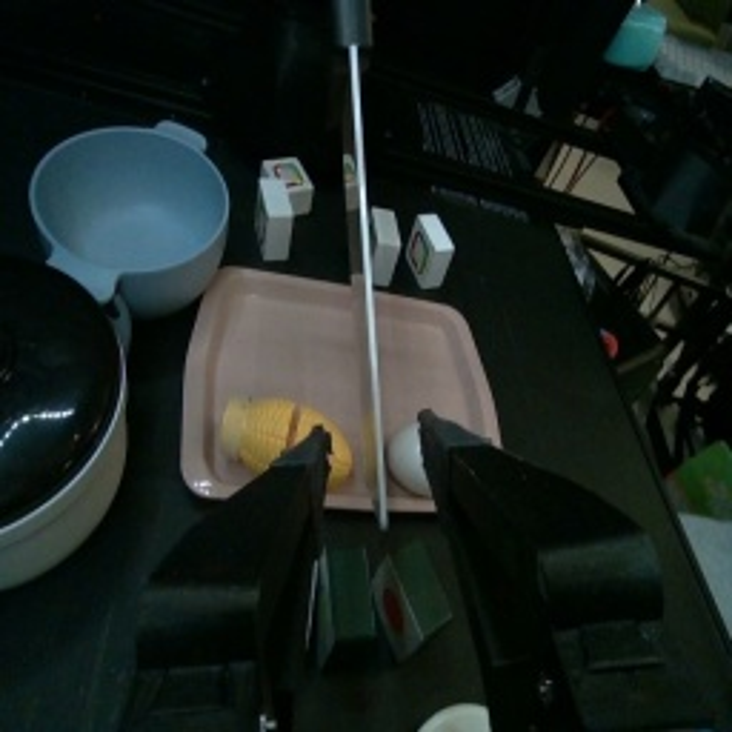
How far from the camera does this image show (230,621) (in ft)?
0.226

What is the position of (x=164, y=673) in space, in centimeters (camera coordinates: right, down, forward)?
(-3.1, 3.5, 6.8)

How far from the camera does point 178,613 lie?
2.72 inches

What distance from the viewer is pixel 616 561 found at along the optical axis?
0.235 feet

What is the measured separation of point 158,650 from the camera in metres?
0.068

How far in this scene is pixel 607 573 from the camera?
7.1cm

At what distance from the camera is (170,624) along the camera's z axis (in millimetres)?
69

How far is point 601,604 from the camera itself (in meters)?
0.071

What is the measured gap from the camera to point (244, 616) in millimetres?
69

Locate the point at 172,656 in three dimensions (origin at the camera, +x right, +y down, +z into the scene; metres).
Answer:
(-0.030, 0.033, 0.068)

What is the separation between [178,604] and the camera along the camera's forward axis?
0.228 feet
